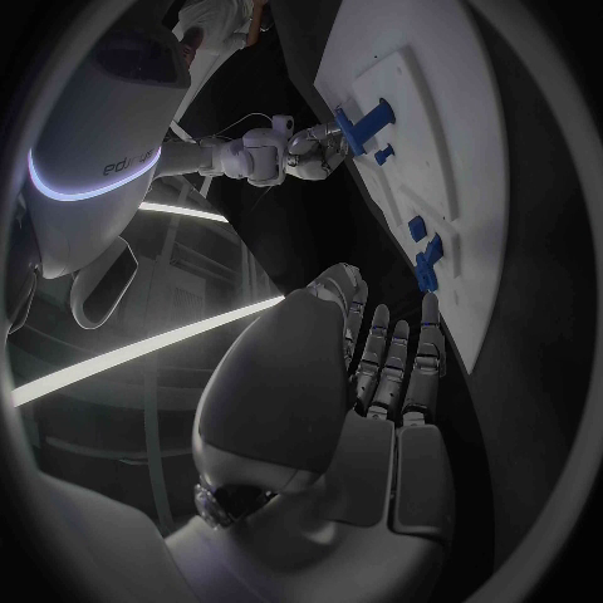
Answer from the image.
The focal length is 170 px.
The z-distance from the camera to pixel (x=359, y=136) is 110 millimeters.
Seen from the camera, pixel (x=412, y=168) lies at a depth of 123 millimeters.
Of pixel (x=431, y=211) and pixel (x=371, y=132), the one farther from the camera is pixel (x=431, y=211).
